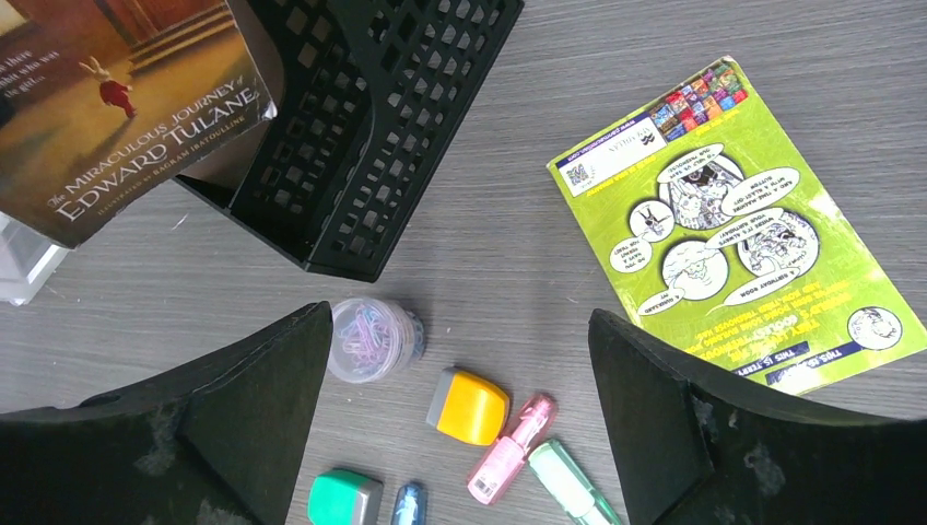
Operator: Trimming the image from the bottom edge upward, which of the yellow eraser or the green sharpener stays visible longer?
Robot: The yellow eraser
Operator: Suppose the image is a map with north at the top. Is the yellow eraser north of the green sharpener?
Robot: Yes
